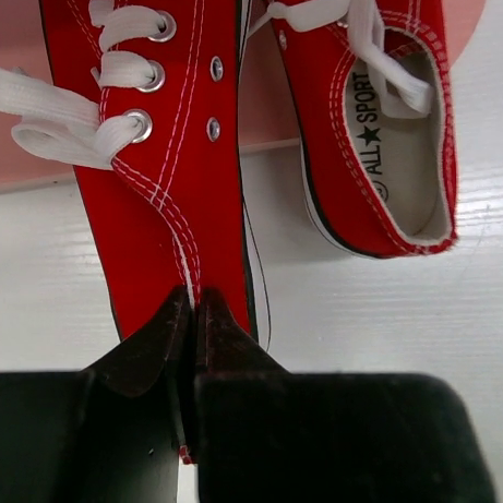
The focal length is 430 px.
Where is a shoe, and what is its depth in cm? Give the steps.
Location: (362, 44)
Edges: (299, 120), (452, 108)
Apparent size = sqrt((452 - 299)^2 + (120 - 108)^2) = 153 px
Actual size ≈ 5.8 cm
Depth = focal length * actual size / apparent size = 430 * 5.8 / 153 = 16.3 cm
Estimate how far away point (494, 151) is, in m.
0.237
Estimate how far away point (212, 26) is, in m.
0.146
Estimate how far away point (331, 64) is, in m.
0.162
